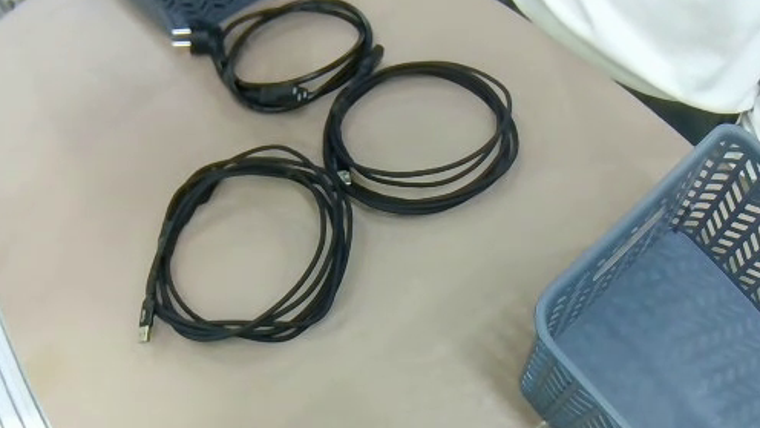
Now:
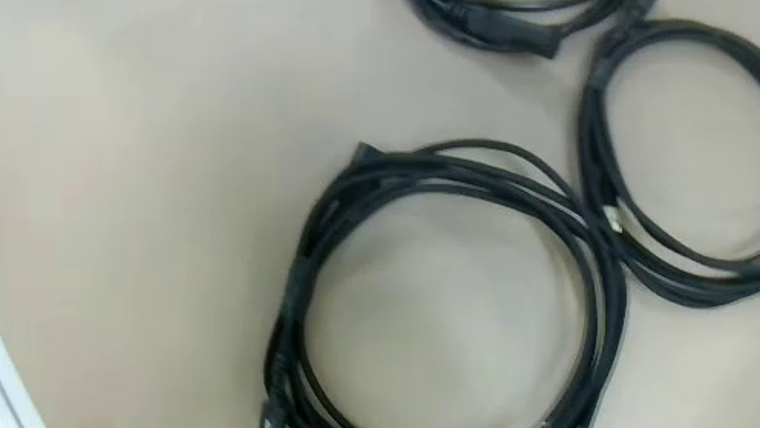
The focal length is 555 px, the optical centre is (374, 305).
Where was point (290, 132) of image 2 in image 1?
[169, 172]
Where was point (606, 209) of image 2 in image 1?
[340, 173]
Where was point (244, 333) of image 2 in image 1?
[139, 276]
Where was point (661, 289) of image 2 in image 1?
[383, 210]
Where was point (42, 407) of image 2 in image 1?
[18, 344]
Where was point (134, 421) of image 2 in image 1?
[73, 340]
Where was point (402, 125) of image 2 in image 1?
[227, 158]
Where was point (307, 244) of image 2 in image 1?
[170, 214]
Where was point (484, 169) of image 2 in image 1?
[259, 159]
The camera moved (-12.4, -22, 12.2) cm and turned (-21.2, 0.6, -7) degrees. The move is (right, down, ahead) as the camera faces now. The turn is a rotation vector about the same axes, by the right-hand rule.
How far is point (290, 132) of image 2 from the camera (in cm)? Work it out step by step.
In image 1: (169, 172)
Lens distortion: too large to triangulate
Depth ≈ 27.5 cm
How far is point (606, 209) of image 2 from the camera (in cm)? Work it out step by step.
In image 1: (340, 173)
Lens distortion: too large to triangulate
Depth ≈ 25.7 cm
